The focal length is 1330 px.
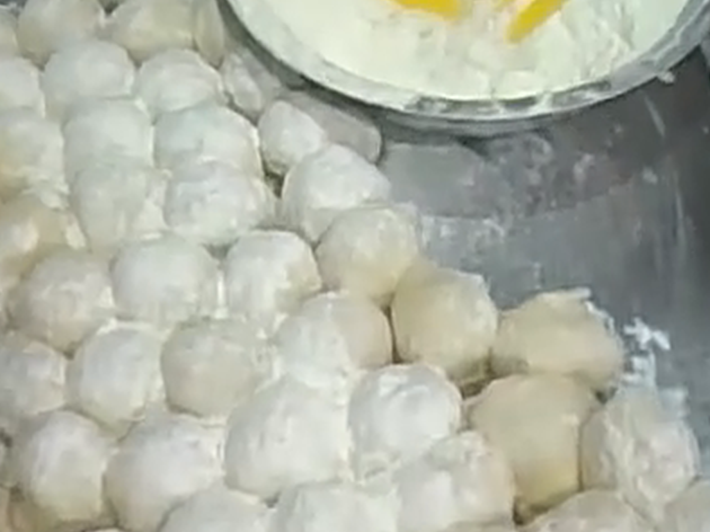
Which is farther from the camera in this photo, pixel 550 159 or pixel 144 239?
pixel 550 159

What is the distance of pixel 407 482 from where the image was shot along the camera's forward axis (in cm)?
56.6

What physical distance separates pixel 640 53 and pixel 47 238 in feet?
1.025

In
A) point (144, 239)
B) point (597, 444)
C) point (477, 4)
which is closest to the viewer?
point (597, 444)

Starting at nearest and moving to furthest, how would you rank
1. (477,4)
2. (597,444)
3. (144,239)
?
(597,444), (144,239), (477,4)

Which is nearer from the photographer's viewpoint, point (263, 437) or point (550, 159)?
point (263, 437)

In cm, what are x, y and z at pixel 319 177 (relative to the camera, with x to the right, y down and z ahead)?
(-1.8, -4.5, 66.7)

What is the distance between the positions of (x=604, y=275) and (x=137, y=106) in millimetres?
259

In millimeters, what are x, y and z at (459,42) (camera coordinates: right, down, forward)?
(57, -122, 715)

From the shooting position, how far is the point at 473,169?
0.719 meters

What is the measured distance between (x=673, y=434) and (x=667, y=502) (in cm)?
2.8

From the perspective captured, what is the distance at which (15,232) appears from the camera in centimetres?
63.4

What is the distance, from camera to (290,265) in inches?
24.56

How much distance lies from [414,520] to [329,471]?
43 mm

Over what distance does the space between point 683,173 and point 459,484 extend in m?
0.247

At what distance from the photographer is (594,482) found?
56.5 centimetres

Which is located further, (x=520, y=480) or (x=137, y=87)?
(x=137, y=87)

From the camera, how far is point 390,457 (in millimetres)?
571

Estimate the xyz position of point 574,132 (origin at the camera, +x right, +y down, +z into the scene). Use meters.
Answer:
(0.124, -0.076, 0.742)

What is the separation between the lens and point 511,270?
0.678 metres

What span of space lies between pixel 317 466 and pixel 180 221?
149mm

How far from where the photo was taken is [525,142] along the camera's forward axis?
28.50 inches

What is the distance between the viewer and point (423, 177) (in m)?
0.717
